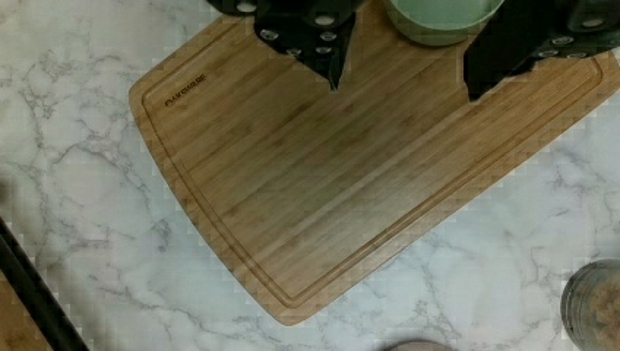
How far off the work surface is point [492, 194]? 0.0 cm.
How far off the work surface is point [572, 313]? 1.8 cm.
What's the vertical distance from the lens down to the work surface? 45.2 cm.
